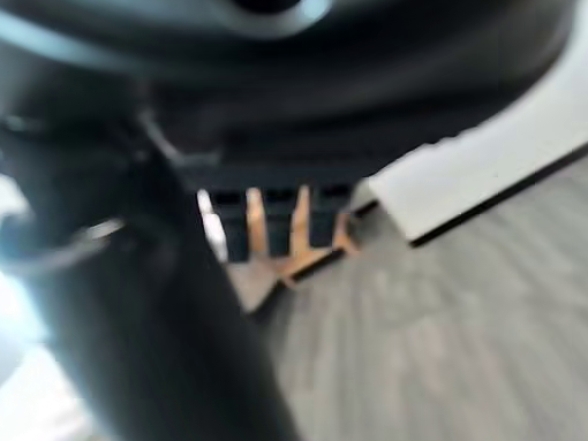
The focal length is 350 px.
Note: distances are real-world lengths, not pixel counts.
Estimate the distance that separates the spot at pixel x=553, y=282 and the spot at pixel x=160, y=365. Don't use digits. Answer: One thousand thirty-six millimetres.
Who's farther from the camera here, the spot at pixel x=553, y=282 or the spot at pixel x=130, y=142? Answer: The spot at pixel x=553, y=282.
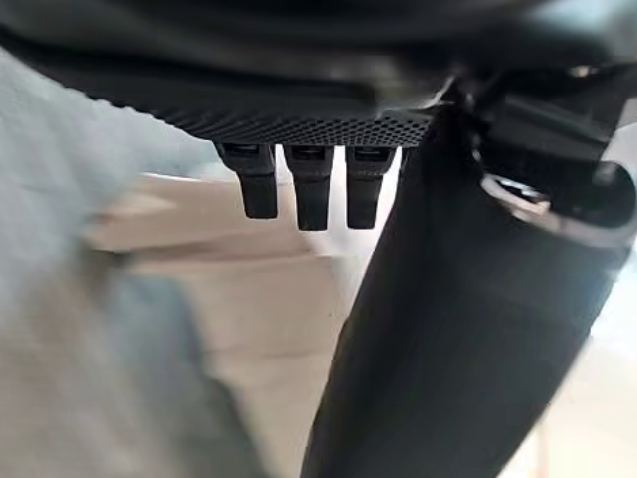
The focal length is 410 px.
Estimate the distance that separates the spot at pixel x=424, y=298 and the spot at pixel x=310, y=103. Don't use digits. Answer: Thirty-seven millimetres.
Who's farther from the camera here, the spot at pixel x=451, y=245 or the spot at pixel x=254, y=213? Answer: The spot at pixel x=254, y=213.
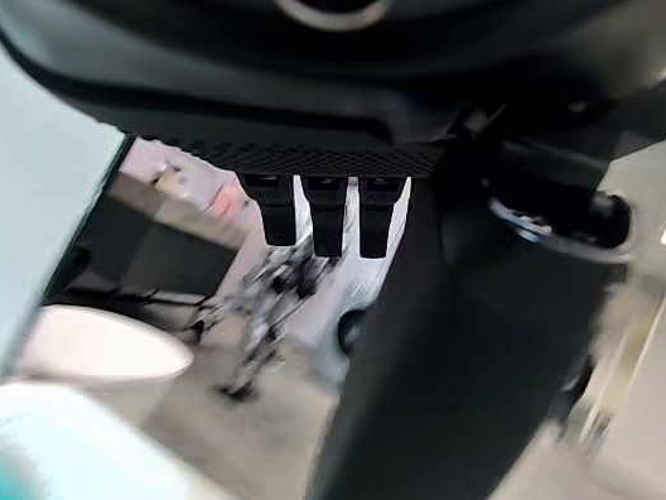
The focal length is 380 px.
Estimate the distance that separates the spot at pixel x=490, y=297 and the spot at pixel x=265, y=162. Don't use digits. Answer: Fifty-five millimetres.
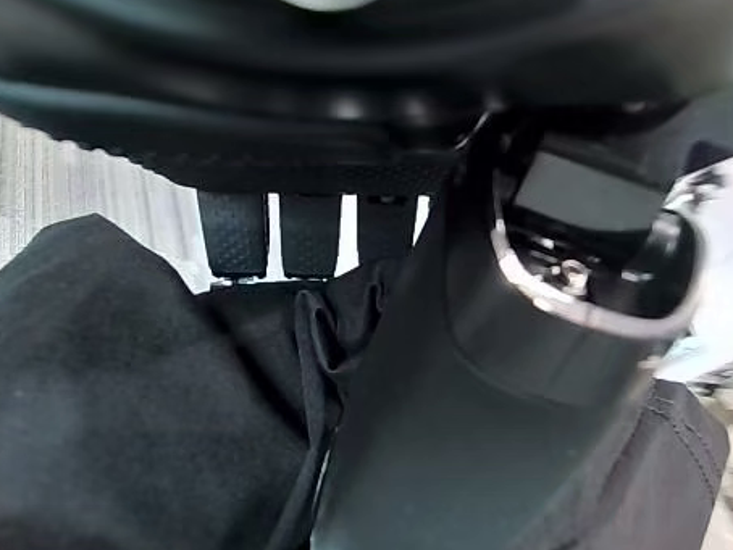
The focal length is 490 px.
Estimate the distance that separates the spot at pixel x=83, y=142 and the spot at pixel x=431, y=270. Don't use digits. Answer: Fifty-two millimetres.
